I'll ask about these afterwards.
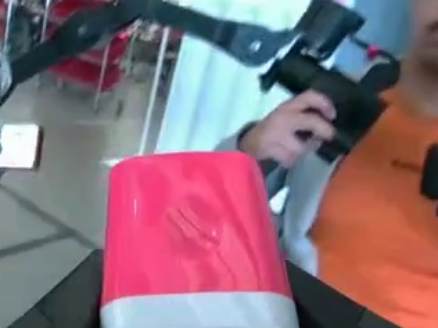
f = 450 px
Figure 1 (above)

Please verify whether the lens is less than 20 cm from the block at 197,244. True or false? true
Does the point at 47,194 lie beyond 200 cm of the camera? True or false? true
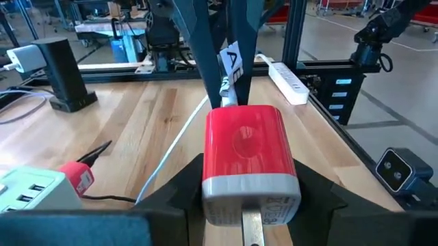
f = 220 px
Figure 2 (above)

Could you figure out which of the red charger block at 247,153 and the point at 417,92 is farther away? the point at 417,92
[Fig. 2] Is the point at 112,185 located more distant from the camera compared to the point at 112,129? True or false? false
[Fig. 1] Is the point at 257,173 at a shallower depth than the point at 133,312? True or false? false
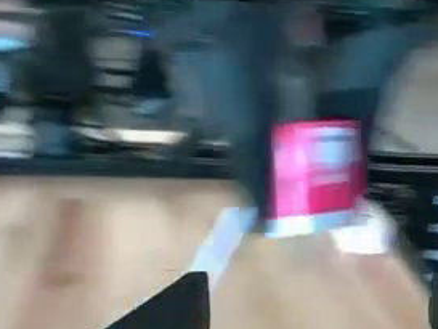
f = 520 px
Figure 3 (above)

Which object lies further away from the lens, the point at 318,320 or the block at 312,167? the point at 318,320
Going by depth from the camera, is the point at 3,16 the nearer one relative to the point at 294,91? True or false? false
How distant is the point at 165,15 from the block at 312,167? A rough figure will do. 7 cm
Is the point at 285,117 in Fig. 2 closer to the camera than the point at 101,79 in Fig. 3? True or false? true
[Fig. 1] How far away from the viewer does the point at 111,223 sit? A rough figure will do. 8 cm
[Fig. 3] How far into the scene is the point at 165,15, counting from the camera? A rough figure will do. 16 cm
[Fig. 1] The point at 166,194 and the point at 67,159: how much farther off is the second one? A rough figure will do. 299 cm
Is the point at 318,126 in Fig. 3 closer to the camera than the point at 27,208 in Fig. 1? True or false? true
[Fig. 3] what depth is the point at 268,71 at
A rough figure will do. 16 cm
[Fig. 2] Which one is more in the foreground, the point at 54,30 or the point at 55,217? the point at 55,217
